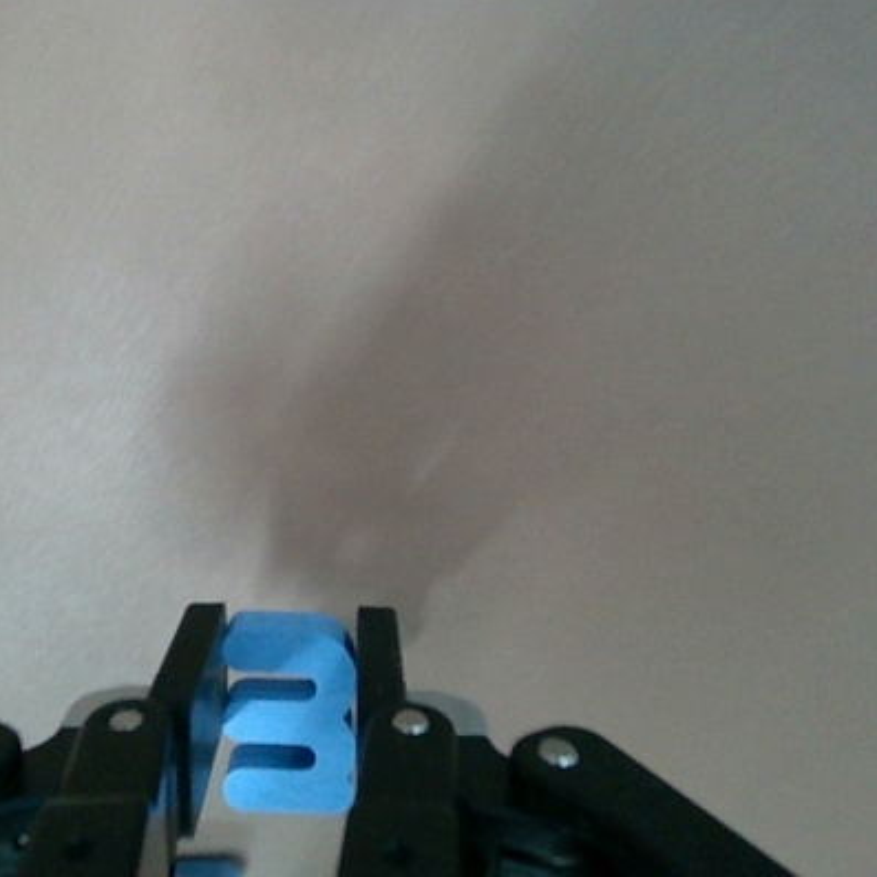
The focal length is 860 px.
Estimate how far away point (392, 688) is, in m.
0.13
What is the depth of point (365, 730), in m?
0.12
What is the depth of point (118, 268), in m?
0.17
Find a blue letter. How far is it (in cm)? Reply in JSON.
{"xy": [286, 712], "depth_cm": 14.5}
